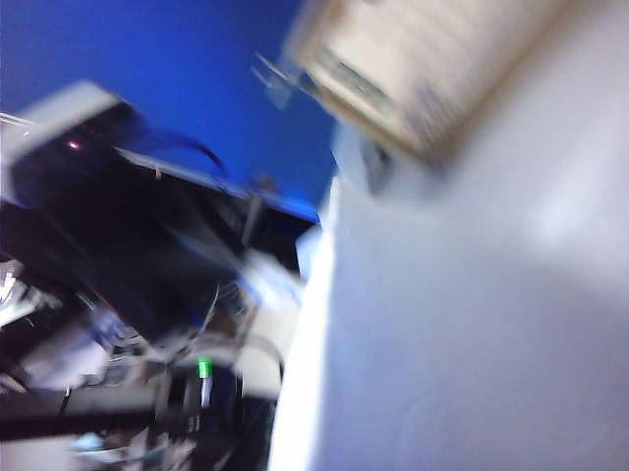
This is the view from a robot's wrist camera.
**Question:** Say how far the point at (567, 132) is from the point at (40, 161). Use cm. Just the number.
**Answer:** 28.1

**Question:** The point at (186, 172) or the point at (434, 117): which one is farther away from the camera?
**Answer:** point at (186, 172)

**Question:** Tell me the distance between the camera and the point at (567, 132). Use cm. Just the number.
**Answer:** 26.6

**Question:** The point at (118, 447) is how far from the camera, in cm? Just the number.
**Answer:** 45.6

